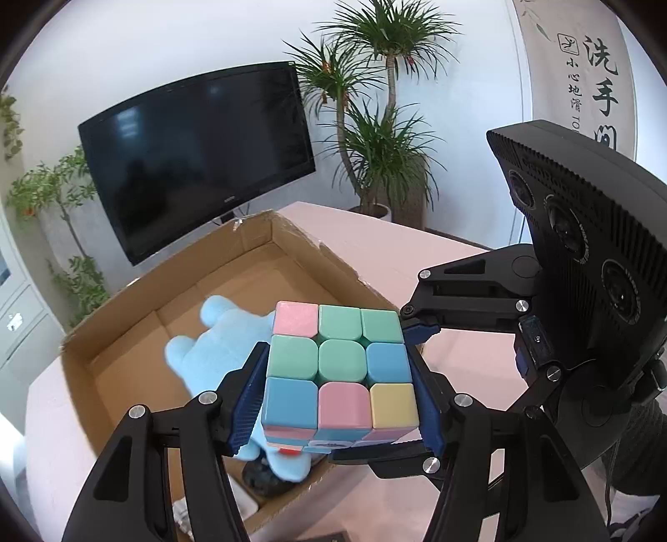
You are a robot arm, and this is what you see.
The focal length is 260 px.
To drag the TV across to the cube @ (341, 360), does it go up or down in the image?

down

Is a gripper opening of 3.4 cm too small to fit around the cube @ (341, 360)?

no

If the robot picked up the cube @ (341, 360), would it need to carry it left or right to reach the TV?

left

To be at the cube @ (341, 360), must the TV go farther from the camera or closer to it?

closer

